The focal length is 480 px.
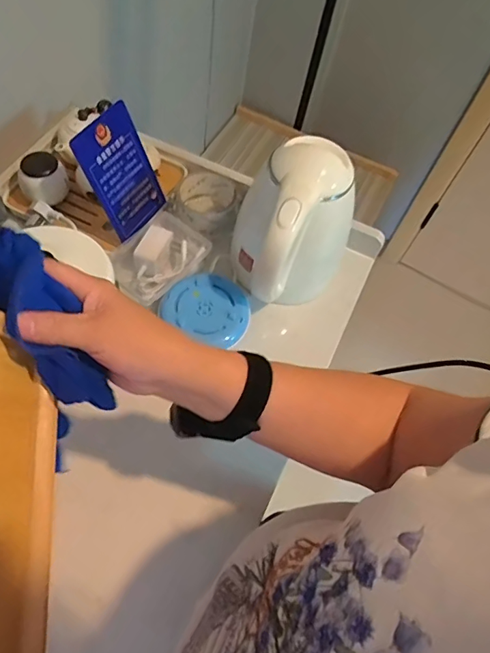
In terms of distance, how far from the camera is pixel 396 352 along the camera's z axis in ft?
6.318

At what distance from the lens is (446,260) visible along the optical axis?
5.299ft

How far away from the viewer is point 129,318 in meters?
0.326

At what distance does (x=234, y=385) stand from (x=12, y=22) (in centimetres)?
71.8

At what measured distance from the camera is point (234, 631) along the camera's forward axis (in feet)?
0.996

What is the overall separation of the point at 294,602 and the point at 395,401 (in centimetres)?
18.2

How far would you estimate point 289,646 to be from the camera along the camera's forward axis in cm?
23.8

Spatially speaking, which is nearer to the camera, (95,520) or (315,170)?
(95,520)

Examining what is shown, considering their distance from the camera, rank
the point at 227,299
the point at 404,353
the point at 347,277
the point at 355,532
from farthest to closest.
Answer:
the point at 404,353 > the point at 347,277 > the point at 227,299 > the point at 355,532

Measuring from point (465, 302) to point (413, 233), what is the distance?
0.293 m

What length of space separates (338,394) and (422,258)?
4.605 ft

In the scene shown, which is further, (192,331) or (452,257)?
(452,257)

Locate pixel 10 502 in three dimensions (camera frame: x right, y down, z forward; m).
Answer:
(-0.147, 0.111, 0.290)

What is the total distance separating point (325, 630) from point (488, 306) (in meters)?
1.608

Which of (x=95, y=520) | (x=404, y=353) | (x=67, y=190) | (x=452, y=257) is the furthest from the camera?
(x=404, y=353)

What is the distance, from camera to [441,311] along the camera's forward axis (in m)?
1.742

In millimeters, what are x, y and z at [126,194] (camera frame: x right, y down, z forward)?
(-154, -170, 619)

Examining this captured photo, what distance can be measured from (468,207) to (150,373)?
1.354 meters

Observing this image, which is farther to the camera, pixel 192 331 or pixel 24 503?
pixel 192 331

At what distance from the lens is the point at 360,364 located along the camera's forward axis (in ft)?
6.670

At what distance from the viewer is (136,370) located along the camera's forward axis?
12.69 inches

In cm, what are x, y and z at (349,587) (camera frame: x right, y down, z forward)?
(4.9, 12.4, 23.2)

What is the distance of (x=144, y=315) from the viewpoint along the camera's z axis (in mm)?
331
